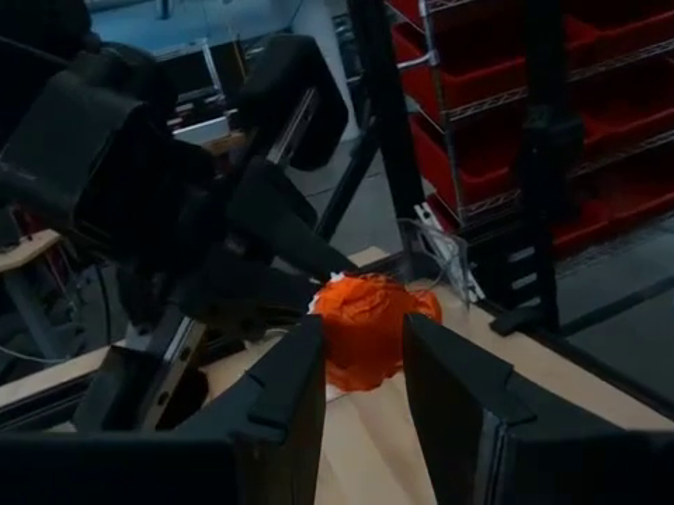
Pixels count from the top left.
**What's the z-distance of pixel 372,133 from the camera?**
about 59cm

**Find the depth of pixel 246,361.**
about 57cm

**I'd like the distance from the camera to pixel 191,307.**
about 17cm

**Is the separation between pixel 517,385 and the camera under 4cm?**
no

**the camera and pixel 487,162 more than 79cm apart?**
yes

